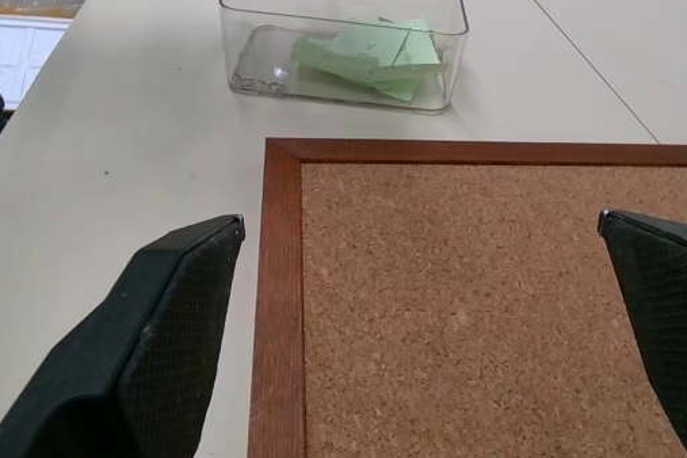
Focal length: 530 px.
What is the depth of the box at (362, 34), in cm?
32.7
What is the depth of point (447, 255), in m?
0.229
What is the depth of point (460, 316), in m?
0.206
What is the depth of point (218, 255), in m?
0.087
